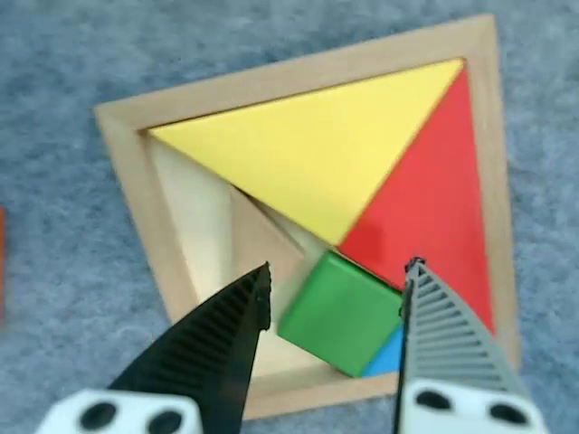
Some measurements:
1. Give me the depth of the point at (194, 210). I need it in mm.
Approx. 138 millimetres.
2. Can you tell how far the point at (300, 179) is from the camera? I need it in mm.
Approx. 129 millimetres.
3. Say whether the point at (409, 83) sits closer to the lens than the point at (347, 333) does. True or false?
True.
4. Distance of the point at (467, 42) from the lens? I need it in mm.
Approx. 119 millimetres.
